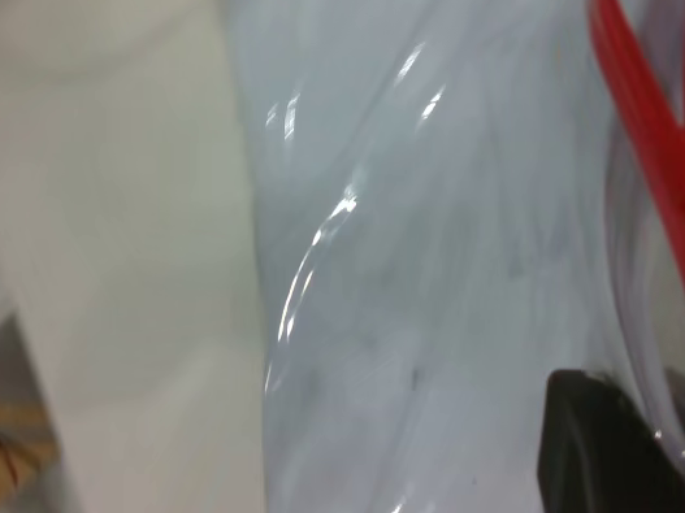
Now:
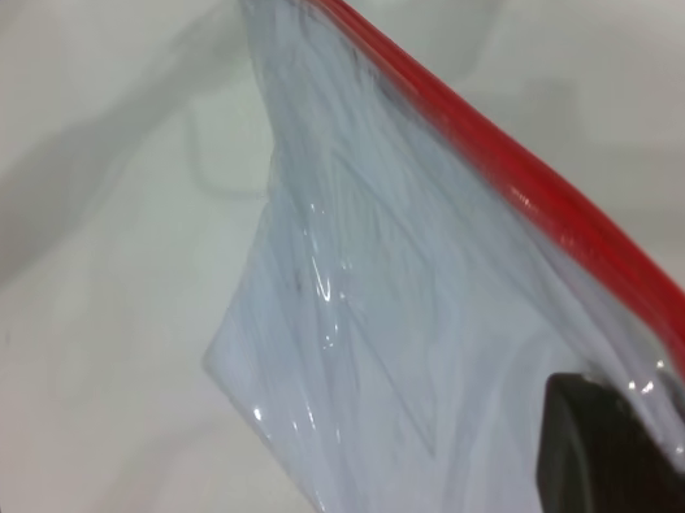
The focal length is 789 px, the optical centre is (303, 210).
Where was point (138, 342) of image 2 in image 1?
[166, 140]
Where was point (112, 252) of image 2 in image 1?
[123, 27]
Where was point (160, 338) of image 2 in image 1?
[193, 135]
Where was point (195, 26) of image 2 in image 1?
out of view
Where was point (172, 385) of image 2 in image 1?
[212, 193]
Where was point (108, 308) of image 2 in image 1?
[124, 99]
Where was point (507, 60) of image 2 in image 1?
out of view
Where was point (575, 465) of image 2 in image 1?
on the gripper
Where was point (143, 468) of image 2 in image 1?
[185, 291]
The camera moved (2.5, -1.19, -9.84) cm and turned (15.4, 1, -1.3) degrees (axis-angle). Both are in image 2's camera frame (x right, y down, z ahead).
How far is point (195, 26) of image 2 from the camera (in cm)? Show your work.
Match in image 1: out of view, so can't triangulate
Estimated depth ≈ 58.2 cm
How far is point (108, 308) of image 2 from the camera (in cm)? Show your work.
Match in image 1: (124, 99)
Lens distortion: small
Without the rotation = (124, 99) rotated by (-15.4, -1, 1.3) degrees = (110, 308)
Disparity in x = 110 - 108 = 2 px, too small to triangulate
Estimated depth ≈ 49.2 cm
